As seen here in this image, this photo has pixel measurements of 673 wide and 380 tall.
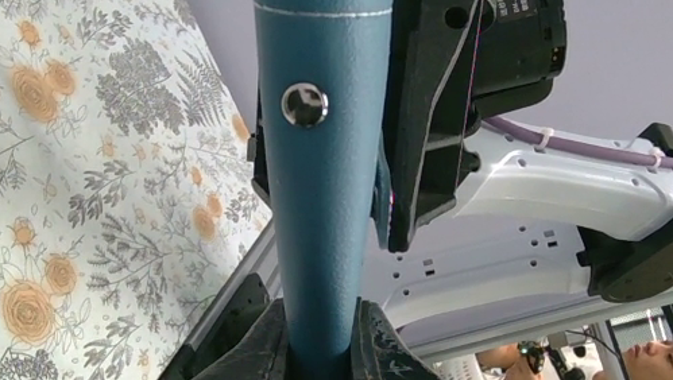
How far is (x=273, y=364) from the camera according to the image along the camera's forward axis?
95mm

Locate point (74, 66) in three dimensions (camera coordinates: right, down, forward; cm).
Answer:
(-22.3, -10.4, 50.1)

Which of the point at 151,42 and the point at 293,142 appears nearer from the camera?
the point at 293,142

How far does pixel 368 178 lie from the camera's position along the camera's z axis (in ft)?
0.32

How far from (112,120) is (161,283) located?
0.503ft

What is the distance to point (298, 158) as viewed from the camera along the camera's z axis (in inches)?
3.60

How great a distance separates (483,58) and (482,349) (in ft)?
2.19

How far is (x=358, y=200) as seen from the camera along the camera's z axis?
0.10 m

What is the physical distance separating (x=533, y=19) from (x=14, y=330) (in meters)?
0.34

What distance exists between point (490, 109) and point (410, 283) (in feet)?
0.73

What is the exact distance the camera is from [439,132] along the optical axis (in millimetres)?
206

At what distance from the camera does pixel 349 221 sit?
3.86 inches

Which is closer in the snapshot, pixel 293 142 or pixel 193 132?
pixel 293 142

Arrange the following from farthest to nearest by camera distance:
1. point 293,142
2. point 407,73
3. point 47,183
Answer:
1. point 47,183
2. point 407,73
3. point 293,142

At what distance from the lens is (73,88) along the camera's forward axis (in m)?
0.49

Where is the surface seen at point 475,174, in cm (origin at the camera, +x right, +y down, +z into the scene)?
(8.4, -0.9, 35.3)

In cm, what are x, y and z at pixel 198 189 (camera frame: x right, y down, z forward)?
(-14.9, 0.0, 62.8)

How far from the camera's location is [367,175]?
9.7cm

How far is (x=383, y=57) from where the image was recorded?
0.09 m

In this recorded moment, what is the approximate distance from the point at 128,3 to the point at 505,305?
634 mm

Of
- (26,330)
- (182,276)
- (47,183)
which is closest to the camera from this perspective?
(26,330)

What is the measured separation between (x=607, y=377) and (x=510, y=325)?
326 mm

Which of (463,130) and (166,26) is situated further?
(166,26)
